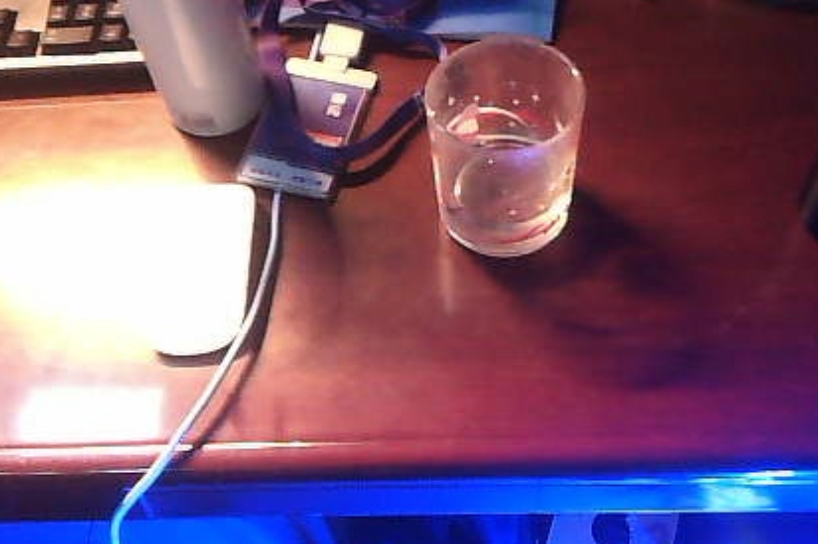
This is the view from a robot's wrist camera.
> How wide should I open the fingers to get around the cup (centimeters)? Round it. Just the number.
7
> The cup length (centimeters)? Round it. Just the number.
12
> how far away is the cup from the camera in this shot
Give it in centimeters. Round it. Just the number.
49
